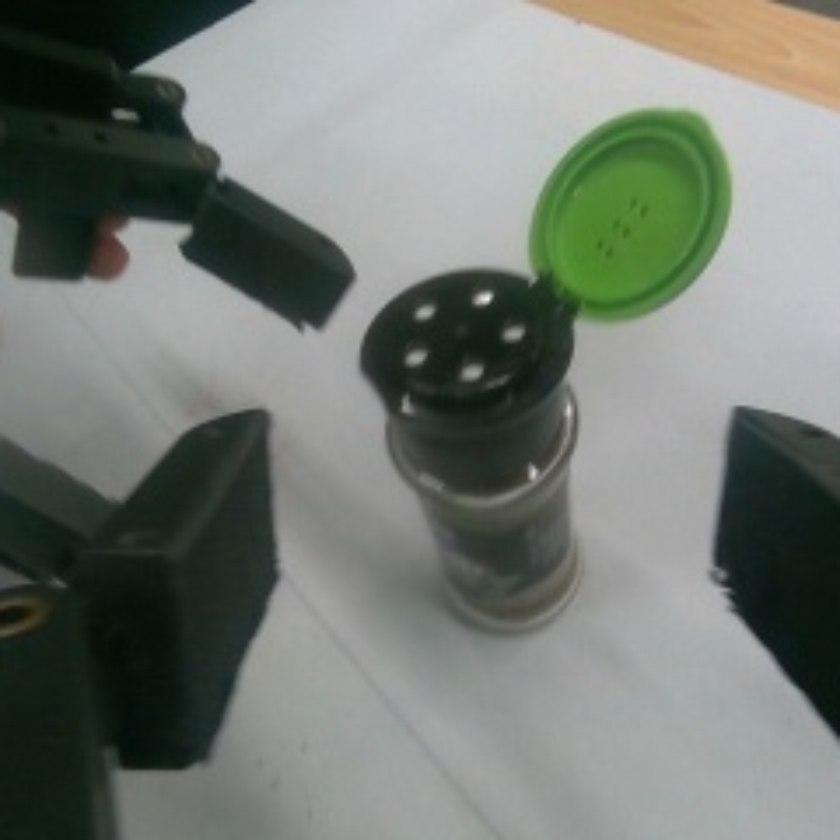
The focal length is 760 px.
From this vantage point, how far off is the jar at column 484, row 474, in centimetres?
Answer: around 15.0 centimetres
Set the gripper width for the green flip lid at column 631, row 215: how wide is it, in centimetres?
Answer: around 3.7 centimetres
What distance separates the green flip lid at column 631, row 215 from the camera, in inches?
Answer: around 5.7 inches
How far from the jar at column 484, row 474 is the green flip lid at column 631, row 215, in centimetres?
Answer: around 5.7 centimetres
